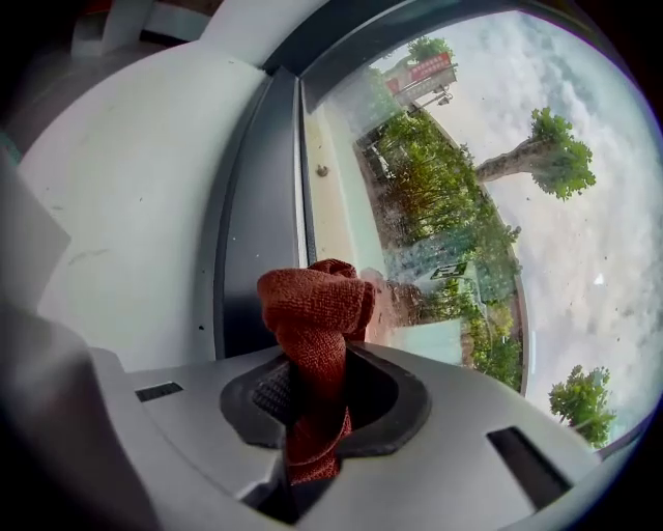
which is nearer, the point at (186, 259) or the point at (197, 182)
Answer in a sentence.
The point at (186, 259) is the nearer one.
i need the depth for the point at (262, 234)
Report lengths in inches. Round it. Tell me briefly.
Roughly 5 in from the viewpoint.
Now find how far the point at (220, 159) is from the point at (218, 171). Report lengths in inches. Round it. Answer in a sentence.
The distance is about 1 in.
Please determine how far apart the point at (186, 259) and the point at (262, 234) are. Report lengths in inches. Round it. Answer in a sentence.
It's about 3 in.
